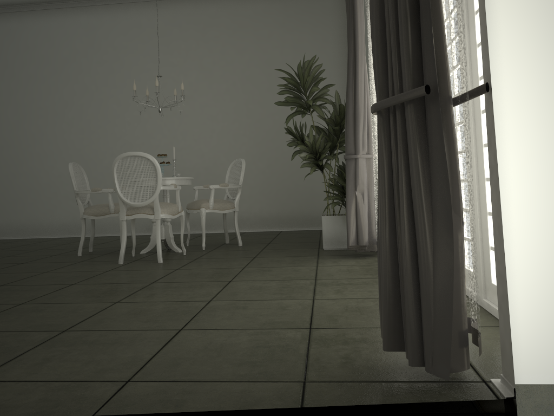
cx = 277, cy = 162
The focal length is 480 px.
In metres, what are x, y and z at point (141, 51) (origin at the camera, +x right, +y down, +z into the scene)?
(-2.27, -1.87, 8.01)

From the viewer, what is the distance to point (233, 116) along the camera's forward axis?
779 cm

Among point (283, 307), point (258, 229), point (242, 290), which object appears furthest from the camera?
point (258, 229)

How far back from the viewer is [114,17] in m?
8.09

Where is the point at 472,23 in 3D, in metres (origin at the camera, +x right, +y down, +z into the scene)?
(1.01, -0.72, 2.47)

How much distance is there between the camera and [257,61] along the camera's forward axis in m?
7.80

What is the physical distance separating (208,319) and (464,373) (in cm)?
129

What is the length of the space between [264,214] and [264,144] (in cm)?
112

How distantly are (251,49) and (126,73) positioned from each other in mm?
2156

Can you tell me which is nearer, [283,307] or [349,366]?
[349,366]

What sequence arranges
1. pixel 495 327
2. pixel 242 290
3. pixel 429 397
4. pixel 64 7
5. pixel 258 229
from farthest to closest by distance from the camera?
pixel 64 7, pixel 258 229, pixel 242 290, pixel 495 327, pixel 429 397

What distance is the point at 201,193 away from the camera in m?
7.77

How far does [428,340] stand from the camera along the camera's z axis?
1.55 metres

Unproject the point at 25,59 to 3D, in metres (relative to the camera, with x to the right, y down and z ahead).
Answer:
(-4.33, -1.78, 8.21)

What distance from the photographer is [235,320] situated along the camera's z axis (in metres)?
2.41

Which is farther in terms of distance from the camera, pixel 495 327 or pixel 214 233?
pixel 214 233

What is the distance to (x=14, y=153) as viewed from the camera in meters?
8.14

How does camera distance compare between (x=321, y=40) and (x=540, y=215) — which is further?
(x=321, y=40)

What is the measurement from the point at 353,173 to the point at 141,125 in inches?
183

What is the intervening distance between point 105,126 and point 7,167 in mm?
1860

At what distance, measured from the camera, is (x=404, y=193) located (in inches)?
64.6

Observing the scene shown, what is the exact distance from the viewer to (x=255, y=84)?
7.78 m

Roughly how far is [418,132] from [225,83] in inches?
255
